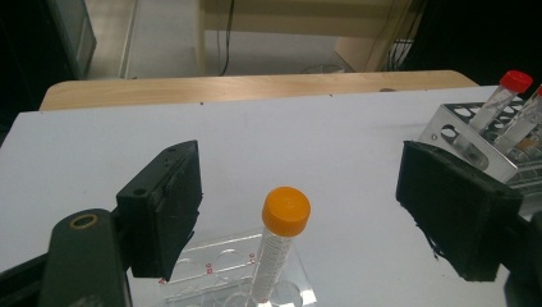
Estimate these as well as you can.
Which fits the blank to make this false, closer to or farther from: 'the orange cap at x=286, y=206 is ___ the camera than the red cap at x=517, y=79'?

farther from

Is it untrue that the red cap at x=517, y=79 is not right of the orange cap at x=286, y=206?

yes

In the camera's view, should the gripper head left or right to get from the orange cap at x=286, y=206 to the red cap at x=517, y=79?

right

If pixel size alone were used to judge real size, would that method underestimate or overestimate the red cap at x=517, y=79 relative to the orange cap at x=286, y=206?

underestimate

